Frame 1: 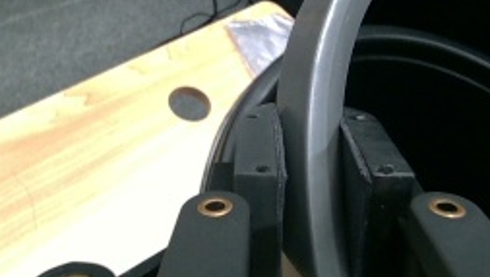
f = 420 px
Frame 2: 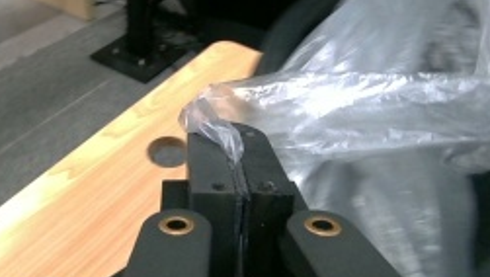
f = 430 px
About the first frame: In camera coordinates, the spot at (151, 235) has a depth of 39.3 cm.
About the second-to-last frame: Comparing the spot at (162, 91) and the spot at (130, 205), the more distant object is the spot at (162, 91).
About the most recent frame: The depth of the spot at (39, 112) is 142.9 cm.
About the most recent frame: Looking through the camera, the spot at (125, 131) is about 48.6 cm away.
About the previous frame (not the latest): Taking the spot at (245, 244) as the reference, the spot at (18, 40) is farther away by 119.0 cm.
